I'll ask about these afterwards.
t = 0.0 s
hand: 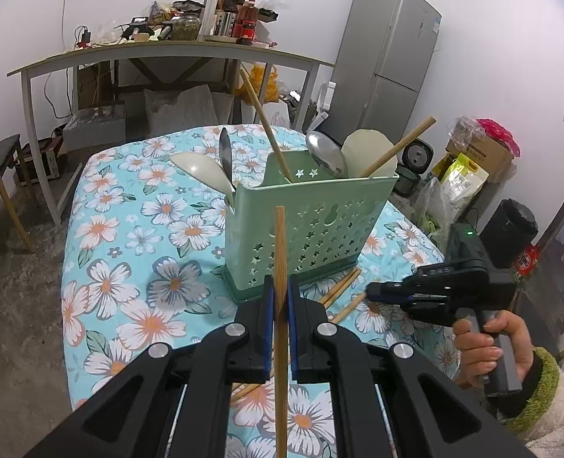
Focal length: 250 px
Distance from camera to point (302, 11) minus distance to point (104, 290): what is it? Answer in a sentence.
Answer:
Along the viewing axis, point (302, 11) lies beyond point (104, 290) by 1300 millimetres.
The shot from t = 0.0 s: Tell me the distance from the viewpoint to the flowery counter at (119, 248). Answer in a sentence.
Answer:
The scene depth at the flowery counter at (119, 248) is 253 millimetres.
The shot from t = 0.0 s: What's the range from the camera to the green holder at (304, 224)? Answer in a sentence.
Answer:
Measured from the camera, the green holder at (304, 224) is 221 millimetres away.
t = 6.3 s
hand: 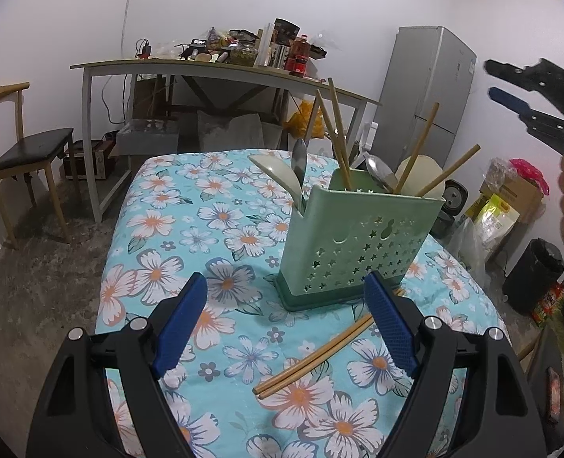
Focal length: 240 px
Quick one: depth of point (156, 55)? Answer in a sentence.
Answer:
Point (156, 55) lies at roughly 1016 millimetres from the camera.
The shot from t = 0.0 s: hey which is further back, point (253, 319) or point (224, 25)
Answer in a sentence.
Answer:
Measured from the camera, the farther of point (253, 319) and point (224, 25) is point (224, 25).
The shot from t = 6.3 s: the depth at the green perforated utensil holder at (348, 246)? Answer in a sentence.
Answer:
The camera is separated from the green perforated utensil holder at (348, 246) by 227 millimetres.
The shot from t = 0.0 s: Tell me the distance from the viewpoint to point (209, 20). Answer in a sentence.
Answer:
By my estimate, point (209, 20) is 832 millimetres from the camera.
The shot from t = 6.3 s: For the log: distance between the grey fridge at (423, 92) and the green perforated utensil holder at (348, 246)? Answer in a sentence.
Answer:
The real-world distance between the grey fridge at (423, 92) and the green perforated utensil holder at (348, 246) is approximately 1989 millimetres.
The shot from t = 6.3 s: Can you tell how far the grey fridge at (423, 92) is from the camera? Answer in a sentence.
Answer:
The z-distance from the camera to the grey fridge at (423, 92) is 1483 millimetres.
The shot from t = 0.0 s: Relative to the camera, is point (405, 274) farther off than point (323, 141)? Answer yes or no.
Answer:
Yes
